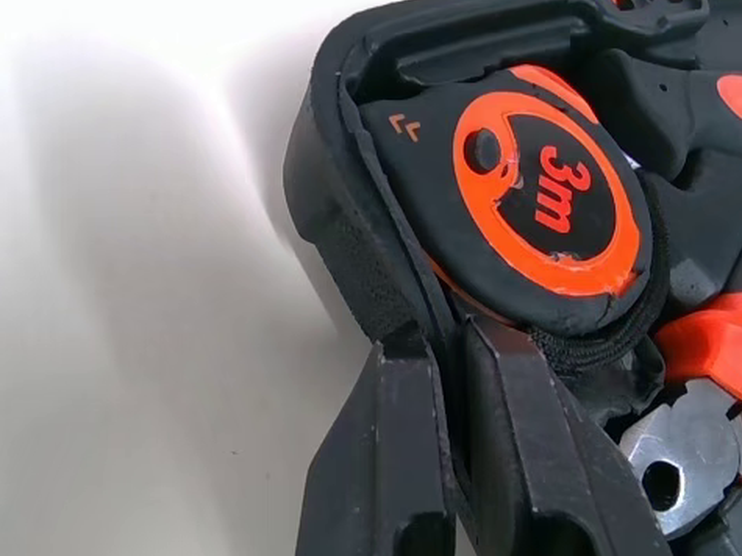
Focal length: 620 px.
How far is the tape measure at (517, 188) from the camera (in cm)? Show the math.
Physical size: about 5.2 cm
Edges: (463, 83), (591, 331)
Apparent size = sqrt((591 - 463)^2 + (331 - 83)^2) = 279 px
Distance from the camera = focal length * physical size / apparent size = 620 * 5.2 / 279 = 11.6 cm
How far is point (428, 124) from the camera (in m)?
0.108
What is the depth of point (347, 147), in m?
0.099
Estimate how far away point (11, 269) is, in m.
0.102
